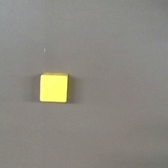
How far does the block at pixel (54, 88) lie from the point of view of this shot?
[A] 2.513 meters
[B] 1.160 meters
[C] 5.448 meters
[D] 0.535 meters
[D] 0.535 meters
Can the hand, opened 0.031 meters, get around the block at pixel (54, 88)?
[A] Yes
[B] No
[B] No
